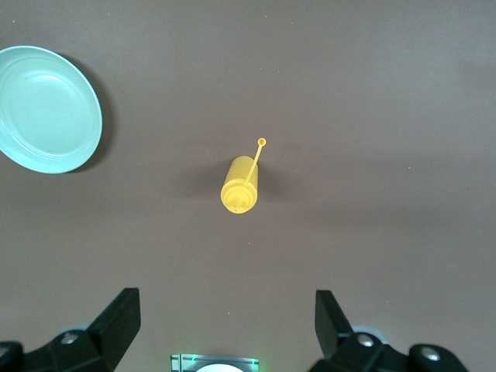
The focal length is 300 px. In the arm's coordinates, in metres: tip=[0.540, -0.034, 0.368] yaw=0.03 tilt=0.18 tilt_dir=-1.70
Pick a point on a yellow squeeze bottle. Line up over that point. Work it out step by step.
Yellow squeeze bottle: pixel (240, 189)
Going straight down, the gripper lands at: (244, 185)
Offset right in the picture ≈ -0.004 m
Offset up in the picture ≈ -0.004 m
Picture right, in the arm's axes = (cos(yaw), sin(yaw)) = (cos(0.03), sin(0.03)) = (1.000, 0.030)
Picture up, in the arm's axes = (-sin(yaw), cos(yaw)) = (-0.030, 1.000)
Move = offset right × picture right + offset up × picture up = -0.004 × (1.000, 0.030) + (-0.004) × (-0.030, 1.000) = (-0.004, -0.004) m
New position = tip + move = (0.540, -0.034) + (-0.004, -0.004) = (0.536, -0.038) m
Distance to move = √((-0.004)² + (-0.004)²) = 0.006 m
Already lined up (within 0.02 m)? 0.006 < 0.02, so yes
